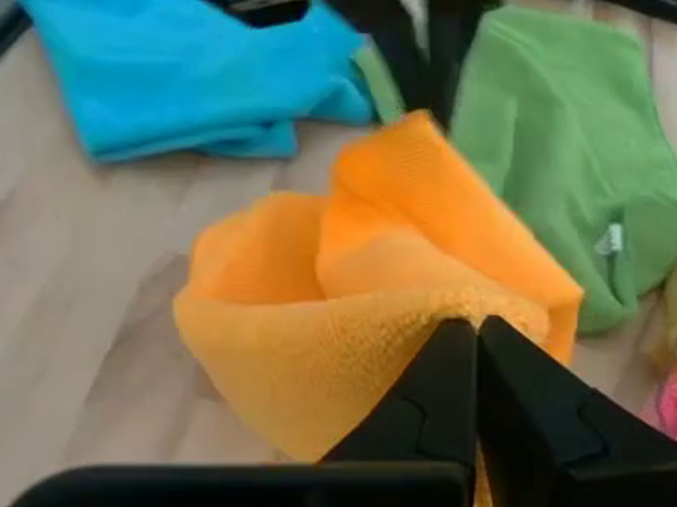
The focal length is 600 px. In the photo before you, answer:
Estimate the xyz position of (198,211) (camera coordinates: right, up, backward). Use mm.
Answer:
(-84, 26, -379)

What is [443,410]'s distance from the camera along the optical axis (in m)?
0.068

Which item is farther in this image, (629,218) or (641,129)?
(641,129)

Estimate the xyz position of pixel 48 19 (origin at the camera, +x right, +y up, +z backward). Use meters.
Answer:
(-0.186, 0.152, -0.411)

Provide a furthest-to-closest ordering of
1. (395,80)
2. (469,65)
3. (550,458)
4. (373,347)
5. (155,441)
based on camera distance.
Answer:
(469,65), (155,441), (395,80), (373,347), (550,458)

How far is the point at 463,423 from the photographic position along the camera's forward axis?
0.215 ft

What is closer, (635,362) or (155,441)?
(155,441)

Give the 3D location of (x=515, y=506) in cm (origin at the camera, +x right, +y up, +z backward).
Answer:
(2.3, -3.3, -7.7)

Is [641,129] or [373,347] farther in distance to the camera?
[641,129]

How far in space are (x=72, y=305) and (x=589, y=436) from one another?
323mm

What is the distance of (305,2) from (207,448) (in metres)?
0.222

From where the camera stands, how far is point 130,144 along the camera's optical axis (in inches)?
14.85

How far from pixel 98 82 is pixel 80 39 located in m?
0.038

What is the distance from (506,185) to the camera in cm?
39.3

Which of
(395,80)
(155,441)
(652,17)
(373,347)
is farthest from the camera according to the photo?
(652,17)

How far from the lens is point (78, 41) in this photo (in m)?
0.400

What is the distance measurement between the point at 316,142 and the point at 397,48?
0.180 meters

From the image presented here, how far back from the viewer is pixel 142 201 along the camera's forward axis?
1.239 feet

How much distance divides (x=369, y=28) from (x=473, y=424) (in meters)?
0.211

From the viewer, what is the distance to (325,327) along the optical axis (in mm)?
125

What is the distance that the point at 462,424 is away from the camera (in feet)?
0.214

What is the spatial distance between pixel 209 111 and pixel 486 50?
9.03 inches

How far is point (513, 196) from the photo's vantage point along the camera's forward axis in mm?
385
